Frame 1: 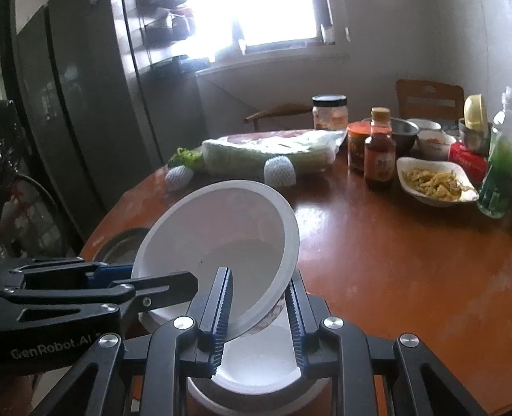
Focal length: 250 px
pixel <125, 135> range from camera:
960 mm
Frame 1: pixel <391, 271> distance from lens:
285 mm
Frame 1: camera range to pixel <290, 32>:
1231 mm
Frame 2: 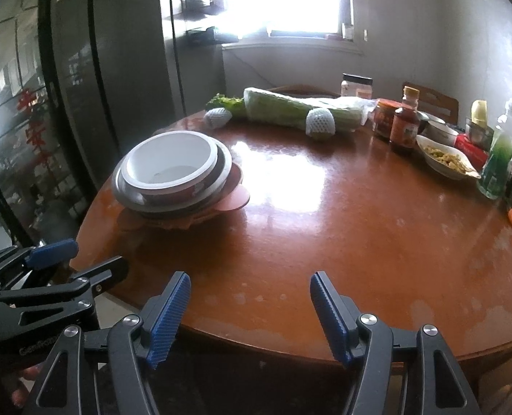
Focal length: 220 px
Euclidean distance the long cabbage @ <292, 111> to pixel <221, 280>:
406 mm
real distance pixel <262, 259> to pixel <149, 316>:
156 mm
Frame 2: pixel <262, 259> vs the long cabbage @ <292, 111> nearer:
Pixel <262, 259>
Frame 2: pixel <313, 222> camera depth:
259 mm
